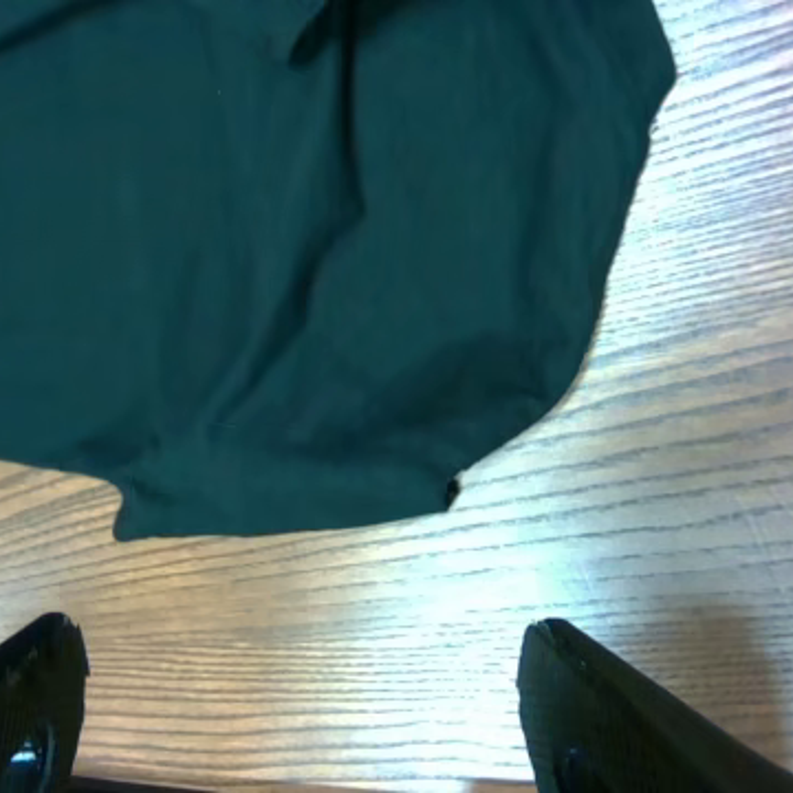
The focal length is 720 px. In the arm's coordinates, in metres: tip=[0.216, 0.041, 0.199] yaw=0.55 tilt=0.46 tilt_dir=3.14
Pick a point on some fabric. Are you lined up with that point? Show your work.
Fabric: pixel (170, 245)
Going straight down, the gripper lands at: (495, 402)
Offset right in the picture ≈ -0.156 m
Offset up in the picture ≈ 0.055 m
Picture right, in the arm's axes = (cos(yaw), sin(yaw)) = (cos(0.55), sin(0.55)) = (0.853, 0.523)
Picture up, in the arm's axes = (-sin(yaw), cos(yaw)) = (-0.523, 0.853)
Move = offset right * picture right + offset up * picture up = -0.156 * (0.853, 0.523) + 0.055 * (-0.523, 0.853) = (-0.162, -0.035) m
Goal = tip + move = (0.216, 0.041) + (-0.162, -0.035) = (0.054, 0.006) m
Length of the move = sqrt((-0.162)^2 + (-0.035)^2) = 0.166 m
Lined up (within 0.02 m)? 0.166 >= 0.02, so no
